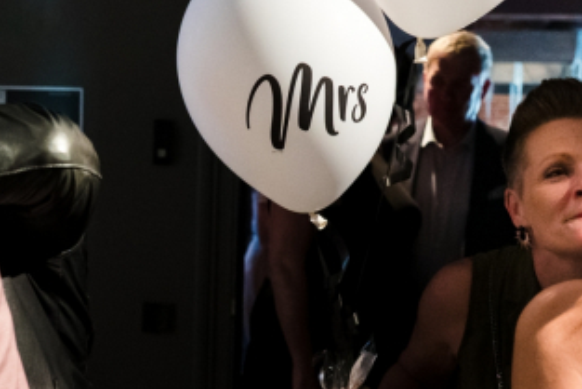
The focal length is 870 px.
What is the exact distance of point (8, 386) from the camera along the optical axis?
1027 mm

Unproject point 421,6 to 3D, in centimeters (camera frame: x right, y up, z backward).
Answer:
(25, 36, -170)

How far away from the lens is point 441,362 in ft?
6.44

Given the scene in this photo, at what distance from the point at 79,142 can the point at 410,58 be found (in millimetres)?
1301

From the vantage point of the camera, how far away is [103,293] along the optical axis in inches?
109

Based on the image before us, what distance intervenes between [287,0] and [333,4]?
3.7 inches

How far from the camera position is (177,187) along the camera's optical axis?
2.80 meters

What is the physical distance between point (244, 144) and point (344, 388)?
57 centimetres

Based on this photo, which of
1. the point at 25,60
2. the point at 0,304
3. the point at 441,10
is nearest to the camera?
the point at 0,304

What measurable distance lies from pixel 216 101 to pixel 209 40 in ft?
0.38

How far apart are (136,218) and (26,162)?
1730 mm

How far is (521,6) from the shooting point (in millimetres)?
3106

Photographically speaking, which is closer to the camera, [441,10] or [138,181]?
[441,10]

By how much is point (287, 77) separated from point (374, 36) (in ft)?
0.67

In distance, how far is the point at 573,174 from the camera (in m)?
1.64

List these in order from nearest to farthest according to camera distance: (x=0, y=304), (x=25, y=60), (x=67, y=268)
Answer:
(x=0, y=304), (x=67, y=268), (x=25, y=60)

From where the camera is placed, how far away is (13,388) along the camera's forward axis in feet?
3.41

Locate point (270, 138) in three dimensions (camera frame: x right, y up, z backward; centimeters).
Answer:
(-4, 11, -166)

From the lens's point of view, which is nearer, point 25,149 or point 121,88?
point 25,149

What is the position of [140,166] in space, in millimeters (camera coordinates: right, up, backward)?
(-489, 90, -2790)

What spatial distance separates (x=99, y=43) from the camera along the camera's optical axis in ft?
9.10

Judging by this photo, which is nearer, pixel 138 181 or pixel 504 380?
pixel 504 380

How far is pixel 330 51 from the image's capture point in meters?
1.61
